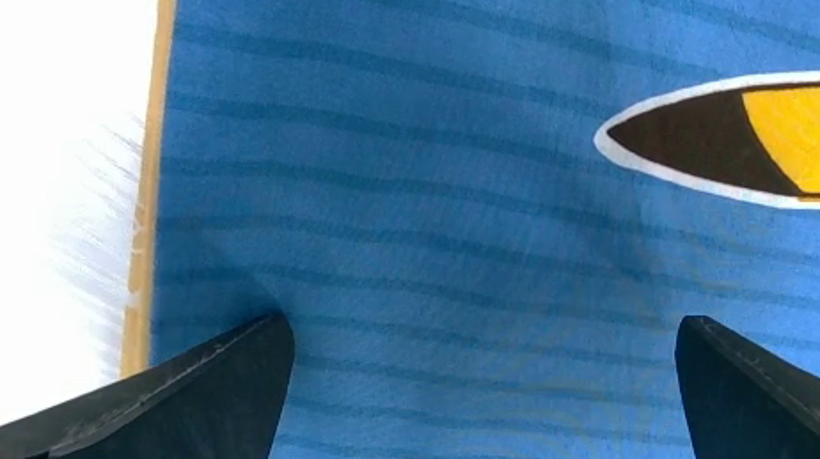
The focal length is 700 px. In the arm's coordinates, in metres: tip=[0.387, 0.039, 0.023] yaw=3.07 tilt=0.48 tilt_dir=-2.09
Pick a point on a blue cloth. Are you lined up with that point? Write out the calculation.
Blue cloth: at (480, 397)
Spot straight below the gripper: (479, 320)
Gap right in the image ≈ 0.000 m
Gap up in the image ≈ -0.021 m
Image right, in the arm's axes = (cos(yaw), sin(yaw)) = (cos(3.07), sin(3.07)) = (-0.997, 0.072)
Image up, in the arm's axes = (-sin(yaw), cos(yaw)) = (-0.072, -0.997)
Move = gap right · image right + gap up · image up = 0.000 · (-0.997, 0.072) + (-0.021) · (-0.072, -0.997) = (0.002, 0.021) m
Target = tip + move = (0.387, 0.039) + (0.002, 0.021) = (0.389, 0.060) m
Length of the move = √(0.002² + 0.021²) = 0.021 m
Lined up (within 0.02 m)? 0.021 ≥ 0.02, so no
